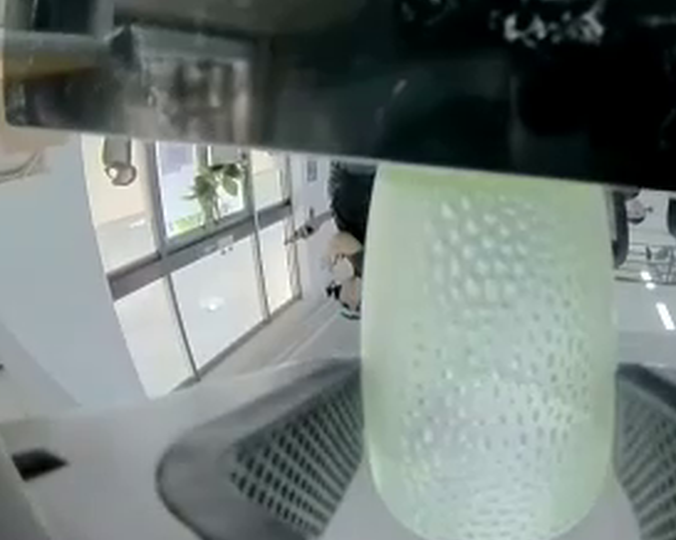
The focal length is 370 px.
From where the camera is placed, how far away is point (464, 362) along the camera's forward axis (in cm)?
9.2

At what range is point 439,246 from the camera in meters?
0.09

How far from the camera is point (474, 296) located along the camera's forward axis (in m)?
0.09

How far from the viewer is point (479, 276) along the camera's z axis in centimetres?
8.7

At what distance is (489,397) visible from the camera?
0.09 meters

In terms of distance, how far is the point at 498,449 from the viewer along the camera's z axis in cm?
9.2
